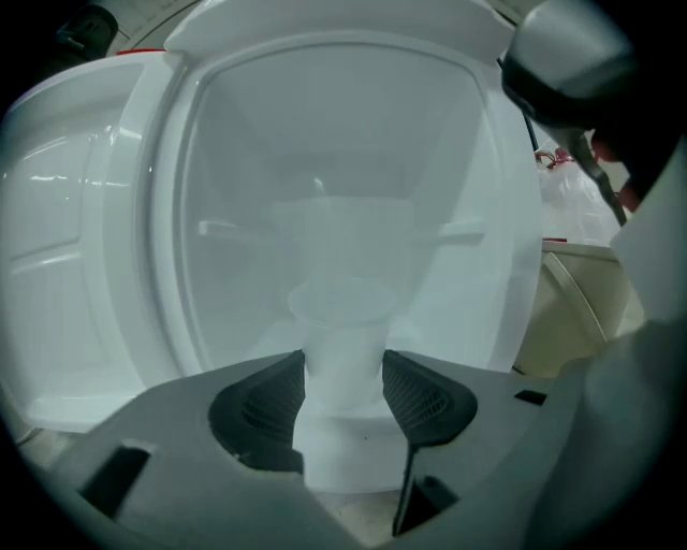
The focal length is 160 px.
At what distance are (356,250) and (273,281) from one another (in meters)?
0.13

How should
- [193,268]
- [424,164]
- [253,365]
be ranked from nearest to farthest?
[253,365] → [193,268] → [424,164]

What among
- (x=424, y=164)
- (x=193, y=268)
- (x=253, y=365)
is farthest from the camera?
(x=424, y=164)

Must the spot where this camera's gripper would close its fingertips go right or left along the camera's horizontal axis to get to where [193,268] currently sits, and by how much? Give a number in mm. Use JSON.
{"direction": "left", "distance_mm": 127}

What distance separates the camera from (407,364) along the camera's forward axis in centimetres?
7.3

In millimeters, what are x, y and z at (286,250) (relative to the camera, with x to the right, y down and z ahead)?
(-87, -33, 235)

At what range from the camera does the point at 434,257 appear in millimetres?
209

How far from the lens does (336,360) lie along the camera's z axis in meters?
0.08

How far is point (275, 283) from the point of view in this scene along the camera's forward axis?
0.23 meters

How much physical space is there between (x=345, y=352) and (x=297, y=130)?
27.7 cm

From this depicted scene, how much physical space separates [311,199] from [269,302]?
16.4 cm

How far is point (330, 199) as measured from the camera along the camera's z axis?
8.96 inches

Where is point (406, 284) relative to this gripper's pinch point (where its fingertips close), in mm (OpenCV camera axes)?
(88, -36, 131)

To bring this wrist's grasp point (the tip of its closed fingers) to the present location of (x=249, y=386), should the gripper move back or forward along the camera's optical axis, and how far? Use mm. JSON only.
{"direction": "back", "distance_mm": 60}

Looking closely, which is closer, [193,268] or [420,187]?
[193,268]

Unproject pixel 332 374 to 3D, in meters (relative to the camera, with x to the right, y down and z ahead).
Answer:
(-0.007, 0.057, 0.083)

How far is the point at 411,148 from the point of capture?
193 mm

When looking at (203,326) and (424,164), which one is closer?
(203,326)

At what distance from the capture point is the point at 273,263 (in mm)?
226

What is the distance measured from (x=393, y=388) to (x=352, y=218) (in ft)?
0.70

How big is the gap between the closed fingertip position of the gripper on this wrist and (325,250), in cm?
16.0

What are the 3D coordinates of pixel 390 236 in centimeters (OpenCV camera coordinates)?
(7.0, -5.5, 23.8)

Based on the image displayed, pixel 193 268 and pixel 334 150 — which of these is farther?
pixel 334 150

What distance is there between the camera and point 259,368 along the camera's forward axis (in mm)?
63

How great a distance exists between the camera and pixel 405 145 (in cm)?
19.3

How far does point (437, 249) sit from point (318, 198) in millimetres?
186
